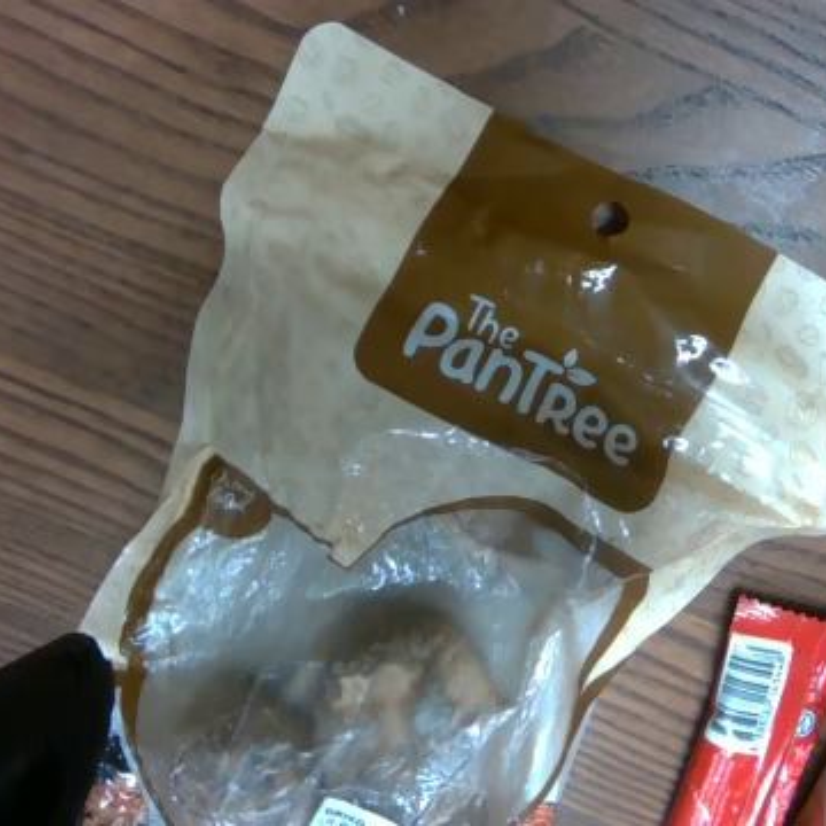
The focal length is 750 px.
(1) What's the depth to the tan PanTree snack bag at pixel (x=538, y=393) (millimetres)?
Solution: About 154 millimetres
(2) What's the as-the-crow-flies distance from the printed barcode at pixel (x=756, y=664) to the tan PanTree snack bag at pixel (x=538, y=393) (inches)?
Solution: About 4 inches
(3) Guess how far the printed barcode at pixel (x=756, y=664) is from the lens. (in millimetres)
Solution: About 189 millimetres
